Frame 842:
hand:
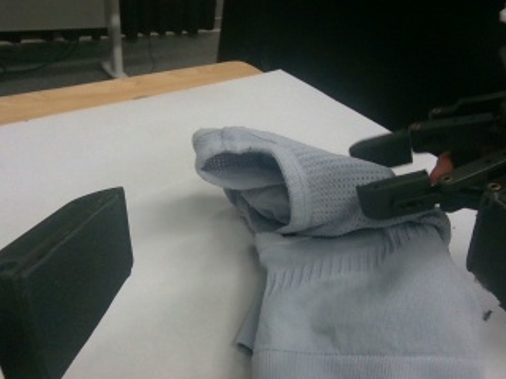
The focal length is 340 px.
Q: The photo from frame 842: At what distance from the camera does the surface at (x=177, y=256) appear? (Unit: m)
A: 0.270
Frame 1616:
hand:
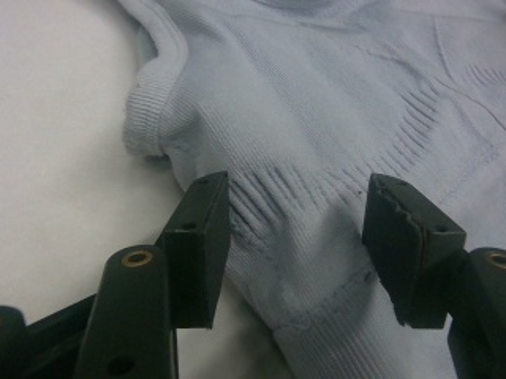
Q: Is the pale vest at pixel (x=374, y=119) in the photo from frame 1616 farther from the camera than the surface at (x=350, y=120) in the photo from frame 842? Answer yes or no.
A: no
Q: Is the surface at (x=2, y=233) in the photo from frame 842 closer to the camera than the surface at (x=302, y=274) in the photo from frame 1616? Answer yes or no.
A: no
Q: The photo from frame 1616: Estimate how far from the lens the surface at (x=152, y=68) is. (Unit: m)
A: 0.134
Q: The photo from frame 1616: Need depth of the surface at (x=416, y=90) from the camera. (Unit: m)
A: 0.177
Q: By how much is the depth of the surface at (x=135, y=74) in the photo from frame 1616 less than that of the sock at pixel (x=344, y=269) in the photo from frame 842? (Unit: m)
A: 0.030
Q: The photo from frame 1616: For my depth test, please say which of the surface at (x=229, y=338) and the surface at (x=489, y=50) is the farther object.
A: surface at (x=489, y=50)
